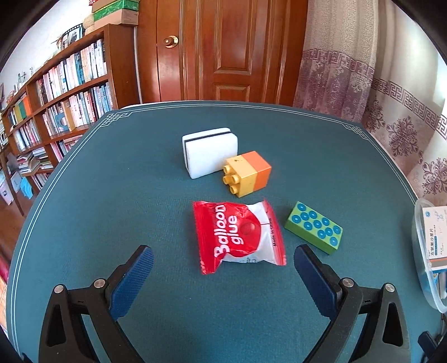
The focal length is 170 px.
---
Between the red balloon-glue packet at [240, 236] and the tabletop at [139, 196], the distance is one hundred twenty-six millimetres.
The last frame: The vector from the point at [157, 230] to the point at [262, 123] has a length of two hundred sixty-nine millimetres.
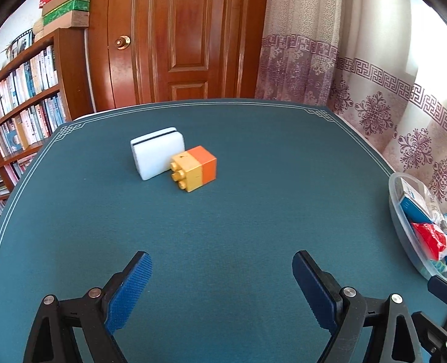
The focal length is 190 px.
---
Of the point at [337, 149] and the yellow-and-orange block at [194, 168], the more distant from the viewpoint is the point at [337, 149].
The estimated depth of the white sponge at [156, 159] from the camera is two hundred eight millimetres.
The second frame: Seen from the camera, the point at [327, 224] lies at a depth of one hundred eighty-six millimetres.
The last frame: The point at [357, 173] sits two hundred sixty-six millimetres from the camera.
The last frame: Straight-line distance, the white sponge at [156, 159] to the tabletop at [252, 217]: one hundred twenty-seven millimetres.
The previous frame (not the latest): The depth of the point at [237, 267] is one hundred thirty-nine millimetres.
